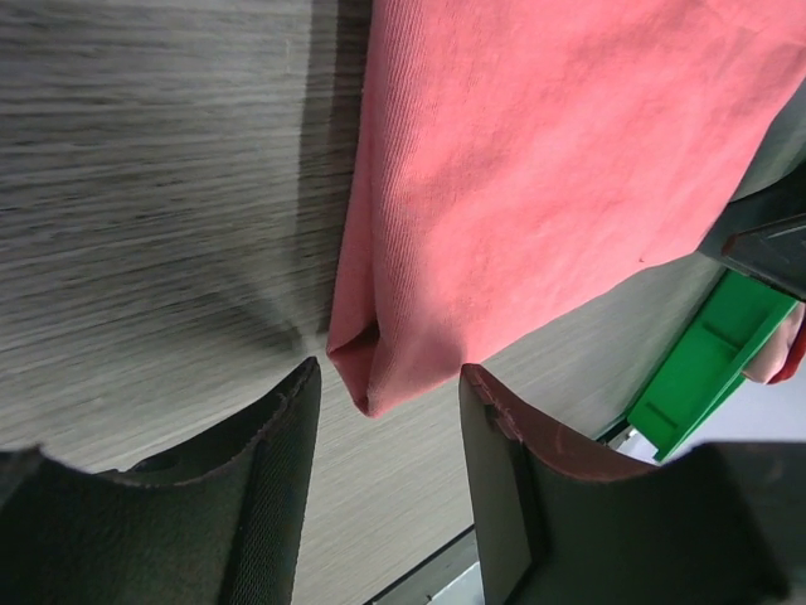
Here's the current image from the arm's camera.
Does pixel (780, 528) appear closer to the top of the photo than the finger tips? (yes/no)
no
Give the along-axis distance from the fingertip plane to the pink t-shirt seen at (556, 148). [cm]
about 4.4 centimetres
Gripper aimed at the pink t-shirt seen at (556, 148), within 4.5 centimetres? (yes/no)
no
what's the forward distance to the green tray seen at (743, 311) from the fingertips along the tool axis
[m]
about 0.205 metres
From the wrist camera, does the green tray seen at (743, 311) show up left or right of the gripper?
right
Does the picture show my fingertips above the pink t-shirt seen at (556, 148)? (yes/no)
no
